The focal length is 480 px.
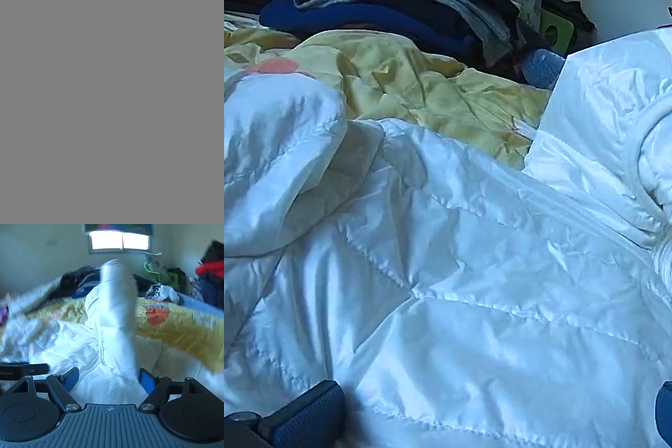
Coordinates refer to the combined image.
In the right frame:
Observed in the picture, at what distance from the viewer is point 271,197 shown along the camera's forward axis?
0.506 ft

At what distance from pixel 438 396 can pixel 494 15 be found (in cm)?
49.1

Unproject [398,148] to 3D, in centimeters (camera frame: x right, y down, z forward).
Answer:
(-2.4, -3.6, 22.7)

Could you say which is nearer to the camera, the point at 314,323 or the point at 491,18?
the point at 314,323

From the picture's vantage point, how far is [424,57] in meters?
0.432

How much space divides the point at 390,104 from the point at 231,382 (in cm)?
24.4

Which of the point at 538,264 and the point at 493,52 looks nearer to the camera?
the point at 538,264

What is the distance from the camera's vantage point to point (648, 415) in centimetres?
14.9

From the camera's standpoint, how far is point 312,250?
15.6cm

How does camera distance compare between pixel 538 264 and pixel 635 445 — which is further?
pixel 538 264

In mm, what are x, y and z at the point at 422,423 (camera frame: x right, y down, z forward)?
(-8, 54, 123)

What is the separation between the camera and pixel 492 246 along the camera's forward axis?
0.211m

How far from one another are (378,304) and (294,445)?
62 mm

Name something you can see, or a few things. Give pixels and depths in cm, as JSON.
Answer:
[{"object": "white puffer jacket", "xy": [443, 281], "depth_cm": 18.3}]

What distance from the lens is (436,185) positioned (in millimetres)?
229

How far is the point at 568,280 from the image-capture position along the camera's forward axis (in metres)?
0.204

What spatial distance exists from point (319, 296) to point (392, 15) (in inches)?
17.10

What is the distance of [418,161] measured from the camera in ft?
0.764
